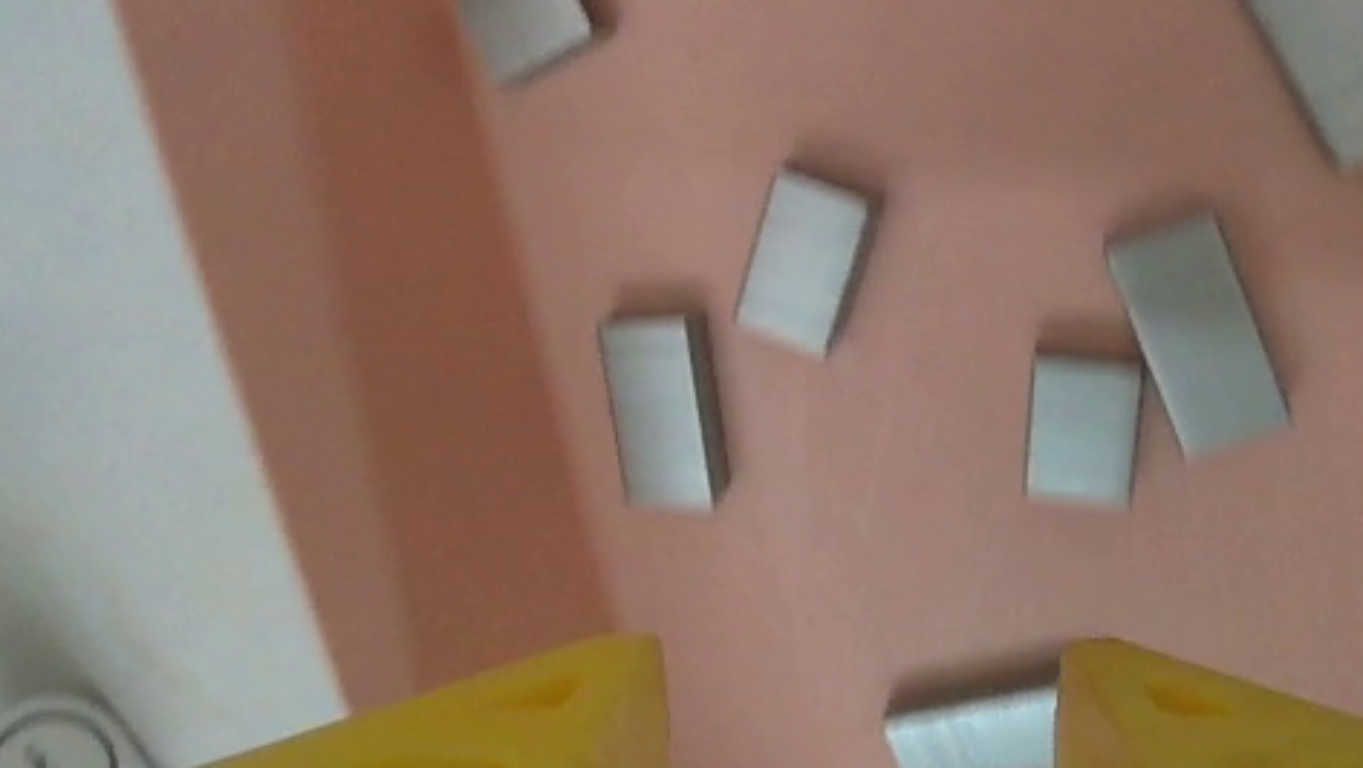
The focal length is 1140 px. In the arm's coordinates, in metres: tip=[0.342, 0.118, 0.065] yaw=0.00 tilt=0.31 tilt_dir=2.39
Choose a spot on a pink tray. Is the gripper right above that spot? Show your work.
Pink tray: pixel (218, 53)
Going straight down, the gripper lands at: (953, 456)
Error right in the picture ~ -0.068 m
Error up in the picture ~ 0.049 m
Picture right, in the arm's axes = (cos(yaw), sin(yaw)) = (cos(0.00), sin(0.00)) = (1.000, 0.000)
Picture up, in the arm's axes = (-sin(yaw), cos(yaw)) = (0.000, 1.000)
Move = error right * picture right + error up * picture up = -0.068 * (1.000, 0.000) + 0.049 * (0.000, 1.000) = (-0.068, 0.049) m
New position = tip + move = (0.342, 0.118) + (-0.068, 0.049) = (0.274, 0.167) m
Distance to move = sqrt((-0.068)**2 + 0.049**2) = 0.084 m
Lined up (within 0.02 m)? 0.084 >= 0.02, so no
